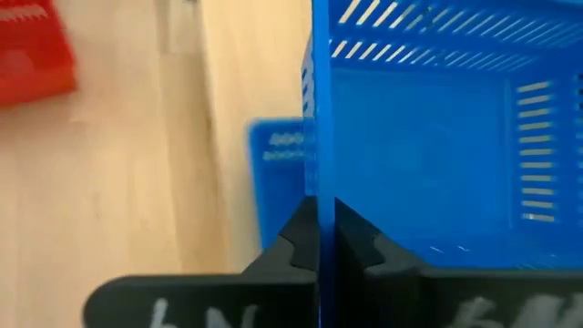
1. I'd like the distance from the camera to the surface at 562,97. In centimetres, please. Just the number.
19.1
2. From where the camera is, is the surface at 549,103 the more distant one compared to the surface at 310,217?
Yes.
3. What's the depth of the surface at 551,193 in this frame? In centimetres, please. Just the number.
19.4
4. does the surface at 215,125 sit further than 45 centimetres away from the lens
No.
5. What distance separates the surface at 409,139 from the camera? In centimetres, please. Just the number.
18.8
6. How far back from the lens is the surface at 507,212? In centimetres, please. Just the number.
20.4
